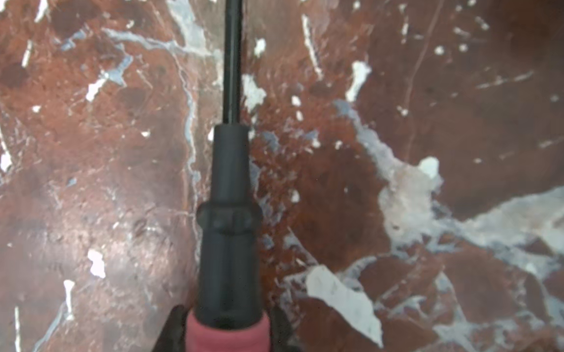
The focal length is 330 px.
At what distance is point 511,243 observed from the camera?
10.4 centimetres

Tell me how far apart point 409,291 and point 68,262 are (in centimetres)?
10.1

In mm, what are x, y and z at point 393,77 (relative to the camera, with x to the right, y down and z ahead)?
(29, -25, 93)

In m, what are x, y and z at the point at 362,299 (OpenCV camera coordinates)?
(0.021, 0.032, 0.104)

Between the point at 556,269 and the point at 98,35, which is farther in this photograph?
the point at 556,269

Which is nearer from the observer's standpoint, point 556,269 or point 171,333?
point 171,333

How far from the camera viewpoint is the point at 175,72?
3.48 inches

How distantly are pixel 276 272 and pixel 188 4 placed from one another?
0.076 m

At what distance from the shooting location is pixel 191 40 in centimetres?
8.7

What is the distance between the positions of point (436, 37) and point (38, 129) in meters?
0.115

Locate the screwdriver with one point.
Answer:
(231,167)

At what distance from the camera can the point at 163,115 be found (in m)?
0.091

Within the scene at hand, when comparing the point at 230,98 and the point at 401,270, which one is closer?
the point at 230,98

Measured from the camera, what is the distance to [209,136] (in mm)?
93

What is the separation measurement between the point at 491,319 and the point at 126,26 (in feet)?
0.417

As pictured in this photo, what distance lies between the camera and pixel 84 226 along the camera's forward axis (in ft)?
0.312

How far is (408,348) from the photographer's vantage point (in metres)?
0.108

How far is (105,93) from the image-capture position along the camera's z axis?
0.088 m
